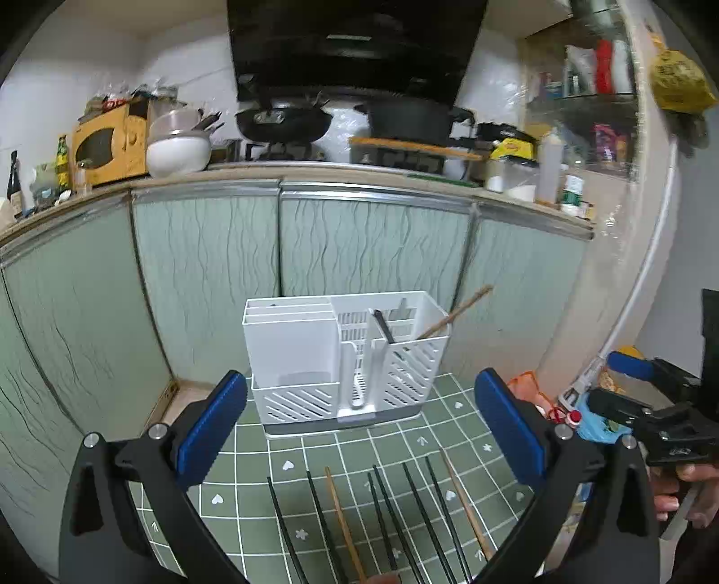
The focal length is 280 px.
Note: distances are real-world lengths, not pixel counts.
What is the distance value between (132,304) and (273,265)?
463 mm

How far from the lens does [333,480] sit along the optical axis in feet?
0.97

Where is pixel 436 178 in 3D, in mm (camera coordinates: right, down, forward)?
(192, -296, 626)

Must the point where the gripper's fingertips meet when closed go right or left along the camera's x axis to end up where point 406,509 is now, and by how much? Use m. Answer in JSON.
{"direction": "right", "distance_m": 0.059}

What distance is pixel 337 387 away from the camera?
318 millimetres

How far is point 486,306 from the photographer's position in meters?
0.70

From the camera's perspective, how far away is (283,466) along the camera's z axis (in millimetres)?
303

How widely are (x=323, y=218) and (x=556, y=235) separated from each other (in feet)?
2.05

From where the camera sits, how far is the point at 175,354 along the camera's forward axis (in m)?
0.77

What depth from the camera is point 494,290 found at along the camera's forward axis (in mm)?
676

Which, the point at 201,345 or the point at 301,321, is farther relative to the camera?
the point at 201,345

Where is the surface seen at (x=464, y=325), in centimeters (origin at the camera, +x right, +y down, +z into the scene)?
(29.0, 7.7, 72.3)

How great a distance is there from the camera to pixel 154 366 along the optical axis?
713 mm

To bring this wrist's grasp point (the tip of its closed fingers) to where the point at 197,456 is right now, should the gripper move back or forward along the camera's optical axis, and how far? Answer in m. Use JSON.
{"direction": "back", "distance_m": 0.067}

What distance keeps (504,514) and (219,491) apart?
14.62 inches

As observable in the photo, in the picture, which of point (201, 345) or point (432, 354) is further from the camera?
point (201, 345)

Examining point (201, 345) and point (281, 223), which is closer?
point (281, 223)

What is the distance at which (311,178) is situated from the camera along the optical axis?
0.56 meters

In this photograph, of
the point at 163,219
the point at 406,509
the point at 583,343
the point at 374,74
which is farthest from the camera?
the point at 374,74

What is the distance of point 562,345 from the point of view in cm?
73.5

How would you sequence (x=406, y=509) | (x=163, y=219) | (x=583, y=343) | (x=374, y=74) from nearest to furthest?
(x=406, y=509), (x=163, y=219), (x=583, y=343), (x=374, y=74)

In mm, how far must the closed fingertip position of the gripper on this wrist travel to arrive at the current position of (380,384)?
221

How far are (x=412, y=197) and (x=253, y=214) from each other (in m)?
0.36

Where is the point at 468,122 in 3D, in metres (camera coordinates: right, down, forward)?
(0.471, -0.759, 0.957)

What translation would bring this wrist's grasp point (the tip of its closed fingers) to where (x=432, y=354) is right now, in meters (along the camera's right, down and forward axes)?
(0.092, 0.037, 0.203)

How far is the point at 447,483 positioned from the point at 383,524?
0.11 m

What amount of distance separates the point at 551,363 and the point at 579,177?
63.0 centimetres
